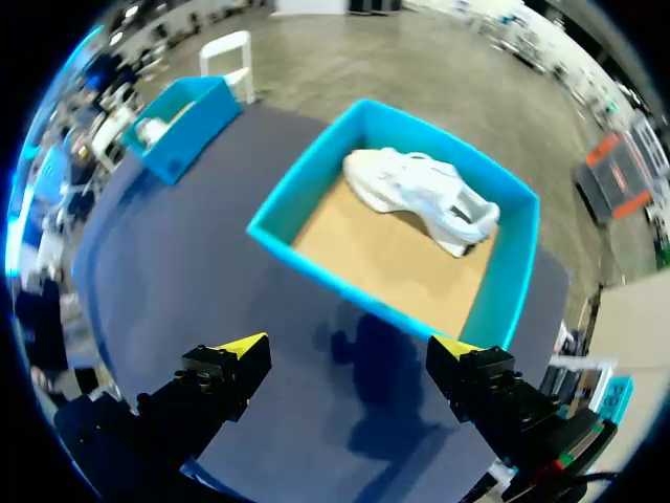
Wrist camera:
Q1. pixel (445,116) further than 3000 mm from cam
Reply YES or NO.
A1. NO

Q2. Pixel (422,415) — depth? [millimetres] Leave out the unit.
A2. 316

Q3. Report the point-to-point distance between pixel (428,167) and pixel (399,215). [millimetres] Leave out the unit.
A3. 112

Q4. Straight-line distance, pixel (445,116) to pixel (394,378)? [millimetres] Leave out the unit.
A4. 2039

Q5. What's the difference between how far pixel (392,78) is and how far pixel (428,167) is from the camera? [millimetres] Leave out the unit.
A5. 1347

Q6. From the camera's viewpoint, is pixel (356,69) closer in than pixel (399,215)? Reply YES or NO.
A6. NO

